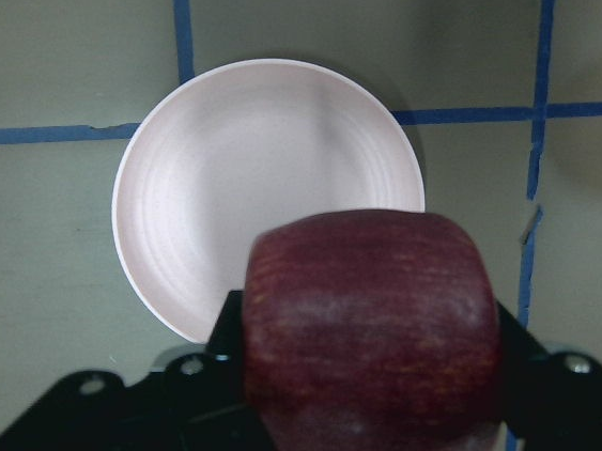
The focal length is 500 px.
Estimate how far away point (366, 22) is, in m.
0.32
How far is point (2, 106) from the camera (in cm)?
30.9
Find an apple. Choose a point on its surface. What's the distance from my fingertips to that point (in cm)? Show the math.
Where the fingertips would meet: pixel (358, 314), depth: about 15.9 cm
Apple: pixel (372, 327), depth: about 11.8 cm
Ahead = object depth - fingertip depth = 11.8 - 15.9 = -4.1 cm
Right of the fingertips: about 0.0 cm
Down from the fingertips: about -0.7 cm
Distance = sqrt(ahead^2 + right^2 + down^2) = sqrt((-4.1)^2 + 0.0^2 + (-0.7)^2) = 4.2 cm
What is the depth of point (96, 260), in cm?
33.8
